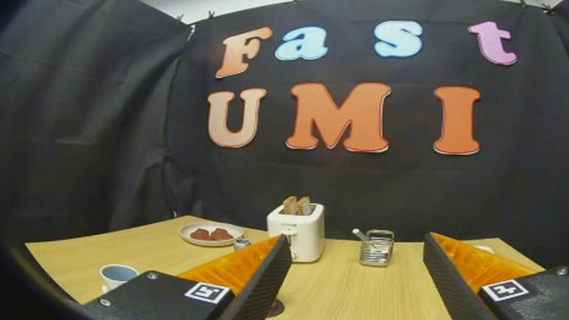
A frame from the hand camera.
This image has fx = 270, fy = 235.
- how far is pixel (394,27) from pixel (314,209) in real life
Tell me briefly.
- Estimated: 79.0 centimetres.
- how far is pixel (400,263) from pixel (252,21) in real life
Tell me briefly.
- Estimated: 122.1 centimetres.
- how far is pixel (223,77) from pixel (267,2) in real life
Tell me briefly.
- Estimated: 73.4 centimetres.
